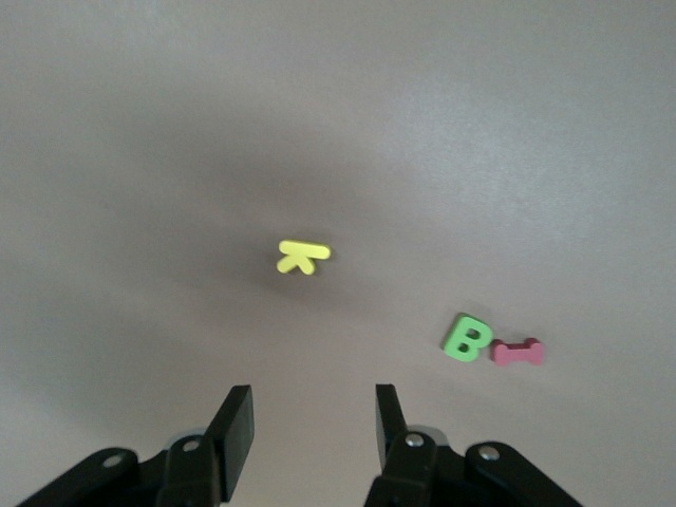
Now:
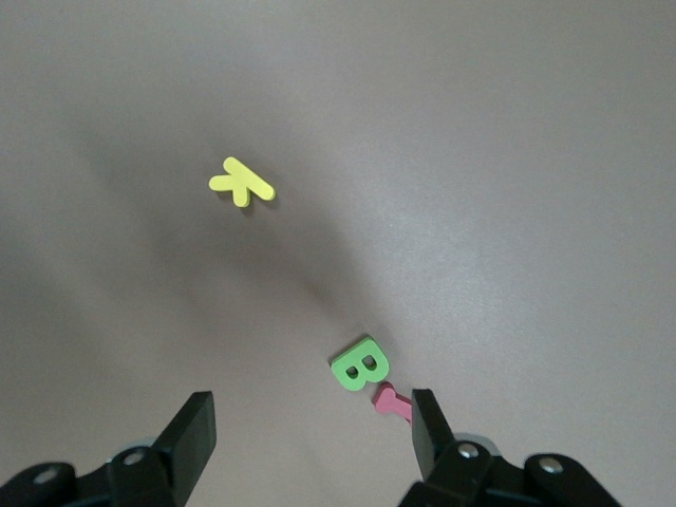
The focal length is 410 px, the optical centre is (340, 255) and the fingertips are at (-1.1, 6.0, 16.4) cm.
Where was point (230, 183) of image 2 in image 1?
[293, 260]
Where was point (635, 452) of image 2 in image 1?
out of view
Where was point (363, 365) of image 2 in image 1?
[469, 338]
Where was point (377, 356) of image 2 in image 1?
[477, 326]
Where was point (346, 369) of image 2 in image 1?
[457, 347]
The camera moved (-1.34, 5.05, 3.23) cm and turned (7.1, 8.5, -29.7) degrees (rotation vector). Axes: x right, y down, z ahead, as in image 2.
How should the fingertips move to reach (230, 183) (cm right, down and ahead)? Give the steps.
Same point in image 1: (293, 260)
Lens distortion: small
With the camera's turn undone = (293, 260) rotated by (-7.1, -8.5, 29.7) degrees = (223, 269)
Disparity in y = 269 - 183 = 86 px
Pixels from centre = 269 - 255 = 14 px
Depth = (focal length * move down - pixels from centre * move ahead) / disparity = (410 * 5.05 - 14 * 3.23) / 86 = (2070.5 - 45.22) / 86 = 2025.28 / 86 = 23.5 cm
Right of the camera = (x - centre x) * depth / focal length = (230 - 340) * 23.5 / 410 = -6.3 cm
Down from the camera = (y - centre y) * depth / focal length = (183 - 255) * 23.5 / 410 = -4.1 cm
Offset = (right, down, depth) - fingertips = (-6.3, -4.1, 23.5) - (-1.1, 6.0, 16.4) = (-5.2, -10.1, 7.1) cm
Would closing now pinch that exact spot? no
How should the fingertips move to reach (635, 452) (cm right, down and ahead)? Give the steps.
Same point in image 1: out of view, so can't triangulate
Depth: about 25.2 cm
Right of the camera: about 18.4 cm
Down from the camera: about 12.3 cm
Offset = (right, down, depth) - fingertips = (18.4, 12.3, 25.2) - (-1.1, 6.0, 16.4) = (19.5, 6.3, 8.8) cm
Would closing now pinch that exact spot? no
